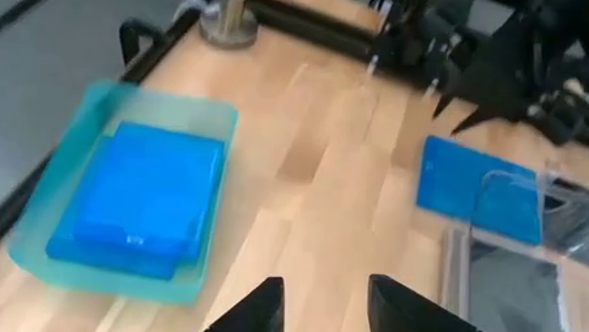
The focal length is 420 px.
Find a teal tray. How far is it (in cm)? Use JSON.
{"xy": [115, 102], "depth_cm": 54.0}
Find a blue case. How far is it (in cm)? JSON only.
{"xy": [500, 209], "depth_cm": 60.1}
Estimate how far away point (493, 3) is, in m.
0.95
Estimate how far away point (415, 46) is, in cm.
69.5
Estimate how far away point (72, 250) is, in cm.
45.0
